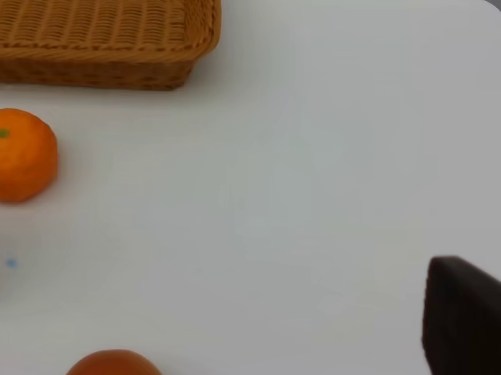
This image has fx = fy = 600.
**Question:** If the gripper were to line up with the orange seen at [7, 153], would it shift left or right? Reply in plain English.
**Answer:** With the gripper as reference, the orange seen at [7, 153] sits to the left.

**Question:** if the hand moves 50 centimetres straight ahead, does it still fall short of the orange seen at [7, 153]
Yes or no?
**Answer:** No

